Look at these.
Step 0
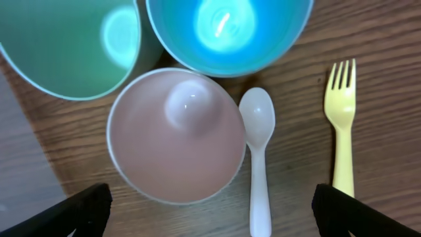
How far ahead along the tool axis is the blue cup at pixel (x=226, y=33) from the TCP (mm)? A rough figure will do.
117
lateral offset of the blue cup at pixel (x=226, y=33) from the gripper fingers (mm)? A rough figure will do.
right by 14
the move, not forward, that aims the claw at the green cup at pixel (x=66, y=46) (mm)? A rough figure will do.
left by 92 / up by 56
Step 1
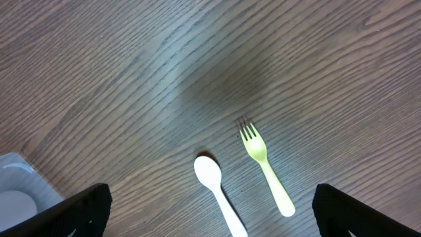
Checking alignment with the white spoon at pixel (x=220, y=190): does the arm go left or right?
right
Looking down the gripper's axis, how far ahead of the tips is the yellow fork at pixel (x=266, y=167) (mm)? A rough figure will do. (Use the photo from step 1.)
165
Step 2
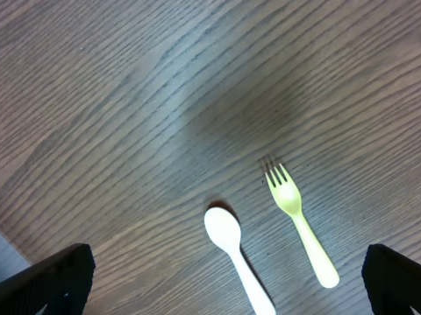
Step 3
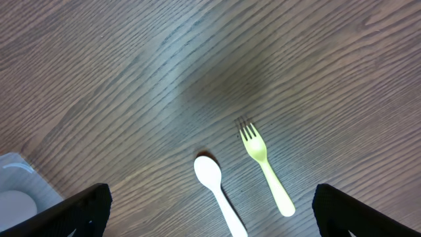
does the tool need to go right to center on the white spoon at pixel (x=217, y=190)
Yep
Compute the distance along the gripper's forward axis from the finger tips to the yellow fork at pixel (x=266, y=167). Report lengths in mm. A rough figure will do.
165
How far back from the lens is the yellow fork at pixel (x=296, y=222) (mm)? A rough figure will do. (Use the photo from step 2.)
291
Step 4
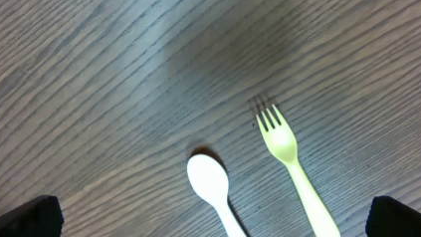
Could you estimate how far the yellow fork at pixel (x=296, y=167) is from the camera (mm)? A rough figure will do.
289
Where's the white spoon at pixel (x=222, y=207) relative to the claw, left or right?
right
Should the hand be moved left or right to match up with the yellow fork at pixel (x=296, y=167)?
right
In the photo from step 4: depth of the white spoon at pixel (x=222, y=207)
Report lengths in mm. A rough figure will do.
303
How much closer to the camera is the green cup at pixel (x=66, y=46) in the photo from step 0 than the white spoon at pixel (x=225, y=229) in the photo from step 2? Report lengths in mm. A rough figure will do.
156
